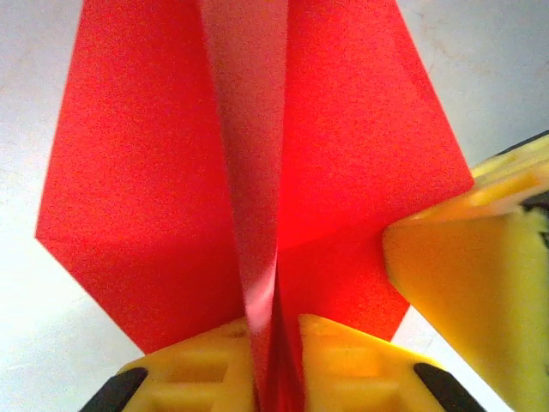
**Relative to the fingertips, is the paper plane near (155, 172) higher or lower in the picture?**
higher

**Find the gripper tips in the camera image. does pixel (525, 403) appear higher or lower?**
lower

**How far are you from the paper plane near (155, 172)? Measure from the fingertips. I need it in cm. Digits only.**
5.4

